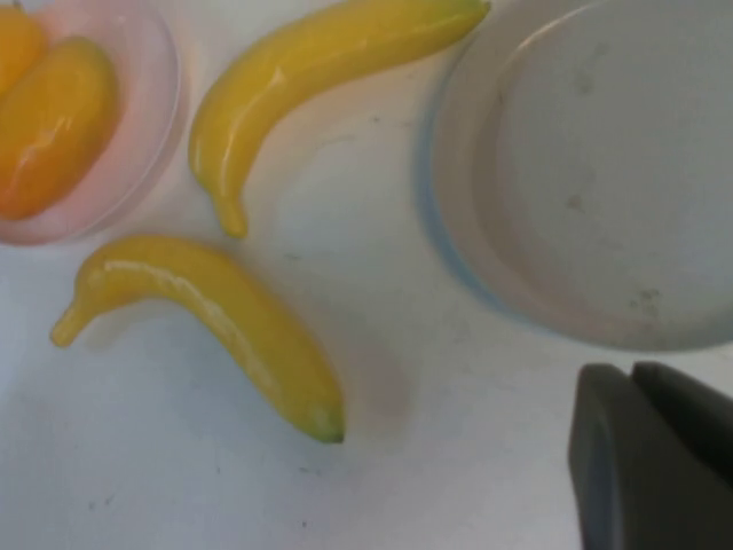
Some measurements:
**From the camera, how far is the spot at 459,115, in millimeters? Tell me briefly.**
The camera sees the spot at 459,115 at a depth of 351 mm.

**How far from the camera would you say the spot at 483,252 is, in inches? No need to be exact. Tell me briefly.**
The depth of the spot at 483,252 is 13 in.

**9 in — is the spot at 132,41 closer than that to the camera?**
No.

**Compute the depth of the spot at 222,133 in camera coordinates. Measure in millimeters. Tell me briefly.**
Seen from the camera, the spot at 222,133 lies at a depth of 377 mm.

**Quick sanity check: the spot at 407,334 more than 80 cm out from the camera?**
No.

